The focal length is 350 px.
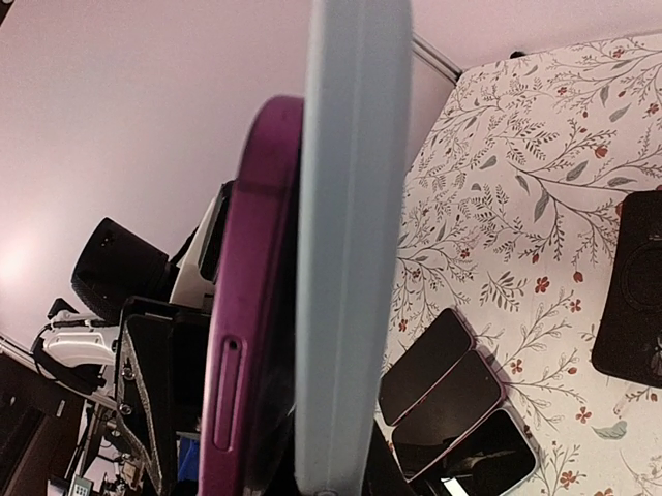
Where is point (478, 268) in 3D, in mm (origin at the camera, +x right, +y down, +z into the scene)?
(166, 25, 379)

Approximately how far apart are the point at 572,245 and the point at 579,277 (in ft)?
0.114

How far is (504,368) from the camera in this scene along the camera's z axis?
28.7 centimetres

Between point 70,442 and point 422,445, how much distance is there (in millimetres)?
5309

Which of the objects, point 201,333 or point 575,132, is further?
point 575,132

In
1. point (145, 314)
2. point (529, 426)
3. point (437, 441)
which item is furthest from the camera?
point (437, 441)

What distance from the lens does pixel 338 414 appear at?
0.174 ft

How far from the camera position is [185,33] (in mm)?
540

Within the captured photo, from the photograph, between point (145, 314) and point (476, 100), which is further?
point (476, 100)

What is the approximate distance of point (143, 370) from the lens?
0.404 ft

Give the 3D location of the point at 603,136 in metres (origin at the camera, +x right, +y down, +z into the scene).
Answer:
(0.276, -0.112, 0.274)

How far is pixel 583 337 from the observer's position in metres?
0.227

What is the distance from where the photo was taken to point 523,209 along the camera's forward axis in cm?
34.9

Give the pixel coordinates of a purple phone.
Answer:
[240,341]

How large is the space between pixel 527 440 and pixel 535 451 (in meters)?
0.012

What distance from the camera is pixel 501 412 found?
10.09 inches

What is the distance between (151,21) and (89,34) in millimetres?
133

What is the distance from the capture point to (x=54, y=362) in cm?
34.4
